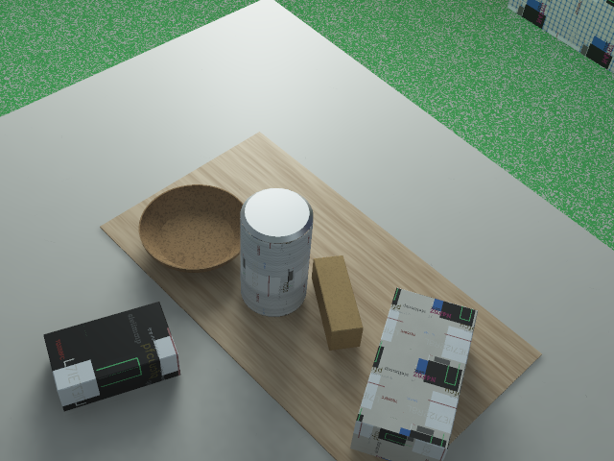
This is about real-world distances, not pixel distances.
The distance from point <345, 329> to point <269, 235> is 4.8 inches.
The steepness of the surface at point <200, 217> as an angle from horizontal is 0°.
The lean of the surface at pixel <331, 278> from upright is 90°.
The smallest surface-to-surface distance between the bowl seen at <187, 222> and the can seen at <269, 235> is 0.5 inches.
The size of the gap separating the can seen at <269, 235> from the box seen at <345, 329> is 0.3 inches.
